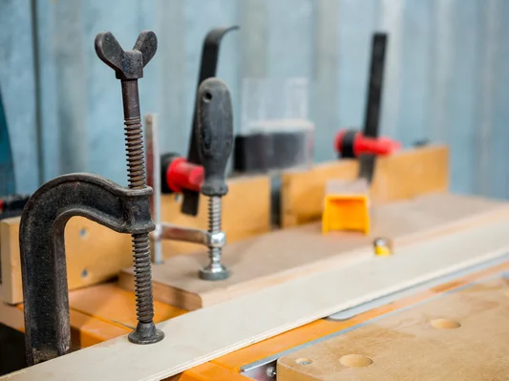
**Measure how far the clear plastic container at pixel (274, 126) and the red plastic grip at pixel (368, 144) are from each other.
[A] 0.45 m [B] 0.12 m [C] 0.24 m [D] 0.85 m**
[B]

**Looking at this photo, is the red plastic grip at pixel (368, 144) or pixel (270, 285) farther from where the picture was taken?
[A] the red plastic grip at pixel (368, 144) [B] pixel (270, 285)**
[A]

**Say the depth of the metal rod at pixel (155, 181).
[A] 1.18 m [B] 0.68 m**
[A]

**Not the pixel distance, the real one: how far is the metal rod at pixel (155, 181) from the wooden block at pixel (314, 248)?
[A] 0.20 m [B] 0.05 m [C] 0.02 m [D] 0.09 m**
[A]

